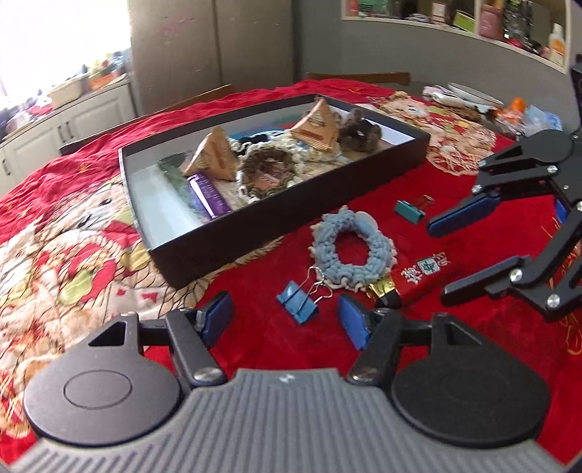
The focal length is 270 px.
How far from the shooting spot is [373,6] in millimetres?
908

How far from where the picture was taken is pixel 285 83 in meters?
1.449

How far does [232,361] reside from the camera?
138mm

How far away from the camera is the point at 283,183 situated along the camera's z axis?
0.241m

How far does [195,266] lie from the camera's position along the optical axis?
0.175 meters

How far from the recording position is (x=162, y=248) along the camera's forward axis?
151mm

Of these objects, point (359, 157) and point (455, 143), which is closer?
point (359, 157)

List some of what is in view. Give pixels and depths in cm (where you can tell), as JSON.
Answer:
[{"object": "black box", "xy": [291, 222], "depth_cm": 21.1}, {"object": "brown-and-cream crocheted ring", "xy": [267, 169]}, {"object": "red cloth", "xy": [262, 349], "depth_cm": 14.5}, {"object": "pale blue knitted scrunchie", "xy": [351, 251], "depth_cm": 19.8}, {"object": "purple bar", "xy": [209, 195], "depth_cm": 22.5}, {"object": "teal clip", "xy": [409, 211], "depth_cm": 22.4}]

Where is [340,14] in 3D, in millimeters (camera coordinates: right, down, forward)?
(270, -1118, 1044)

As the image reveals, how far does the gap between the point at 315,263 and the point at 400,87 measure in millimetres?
904

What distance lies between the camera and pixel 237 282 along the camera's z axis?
0.593 feet

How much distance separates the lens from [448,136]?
37.9 centimetres

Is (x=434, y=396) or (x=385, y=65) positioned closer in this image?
(x=434, y=396)

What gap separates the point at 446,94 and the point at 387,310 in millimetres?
727

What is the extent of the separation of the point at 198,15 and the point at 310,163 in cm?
124.7

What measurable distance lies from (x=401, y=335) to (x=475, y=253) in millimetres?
157

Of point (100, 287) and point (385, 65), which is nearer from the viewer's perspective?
point (100, 287)

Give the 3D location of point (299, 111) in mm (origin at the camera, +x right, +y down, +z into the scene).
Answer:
(17, -192, 404)
